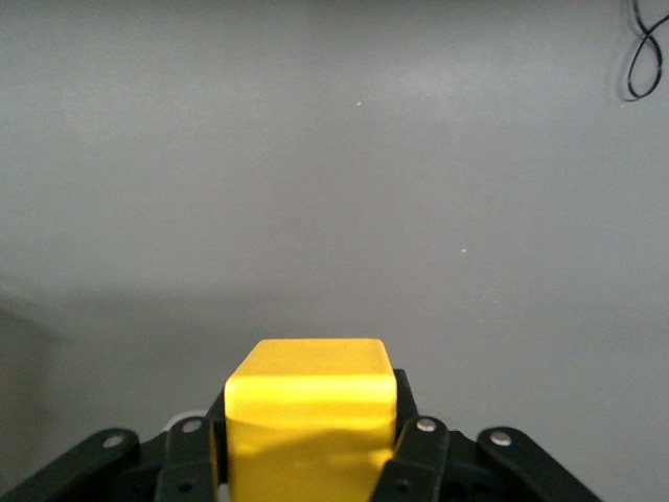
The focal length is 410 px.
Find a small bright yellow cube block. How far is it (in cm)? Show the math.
Pixel: (312, 403)
Edges: (226, 420), (394, 420)
Size in pixels = 394 - 226 = 168 px
Real size ≈ 4.8 cm
Depth = focal length × real size / size in pixels = 410 × 4.8 / 168 = 11.7 cm
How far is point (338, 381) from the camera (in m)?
0.114
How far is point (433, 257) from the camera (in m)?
0.551
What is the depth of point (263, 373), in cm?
11.6
